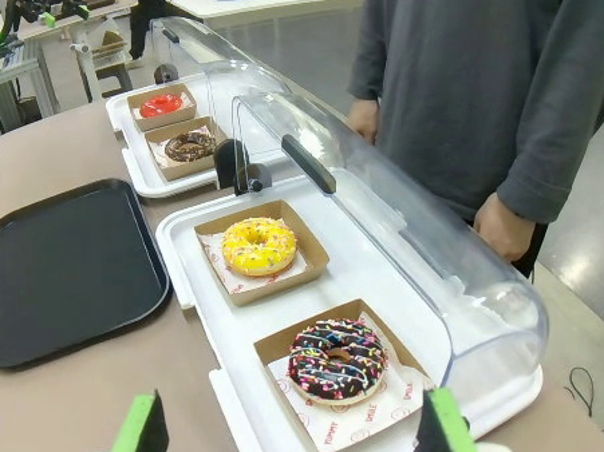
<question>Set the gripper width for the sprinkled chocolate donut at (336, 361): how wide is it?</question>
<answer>Approximately 92mm.</answer>
